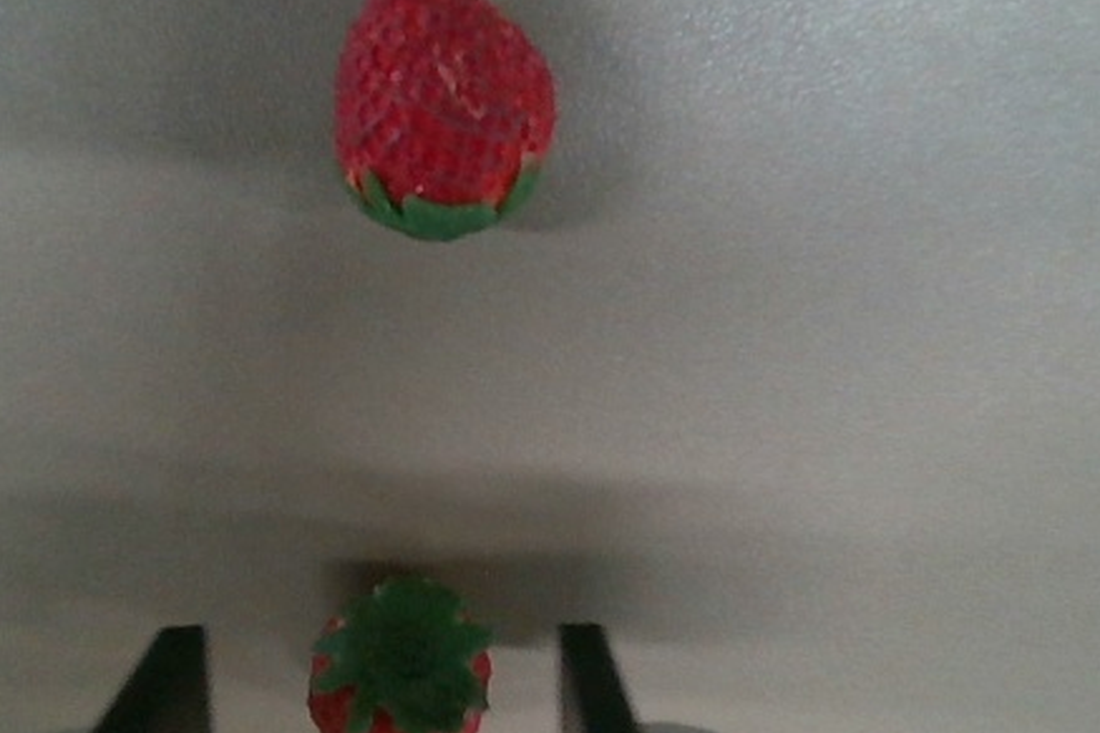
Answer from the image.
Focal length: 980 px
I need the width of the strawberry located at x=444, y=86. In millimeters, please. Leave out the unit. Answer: 33
